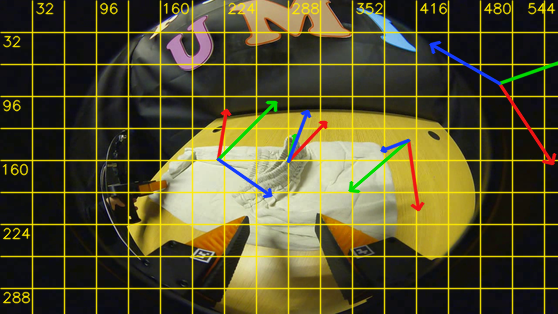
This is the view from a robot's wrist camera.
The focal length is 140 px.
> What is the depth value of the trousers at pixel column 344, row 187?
24.7 cm.
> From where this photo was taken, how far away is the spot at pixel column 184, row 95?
67.7 cm.
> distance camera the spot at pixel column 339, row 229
10.6 cm.
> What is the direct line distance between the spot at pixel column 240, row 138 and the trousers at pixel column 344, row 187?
46.9 cm.
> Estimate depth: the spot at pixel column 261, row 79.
55.3 cm.
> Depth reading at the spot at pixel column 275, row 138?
51.3 cm.
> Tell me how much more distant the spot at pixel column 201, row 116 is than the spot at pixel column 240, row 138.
26.3 cm.
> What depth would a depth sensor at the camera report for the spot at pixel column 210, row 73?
53.7 cm.
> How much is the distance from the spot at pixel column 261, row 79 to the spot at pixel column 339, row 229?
68.8 cm.
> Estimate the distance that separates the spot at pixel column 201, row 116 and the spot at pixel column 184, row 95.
22.6 cm.
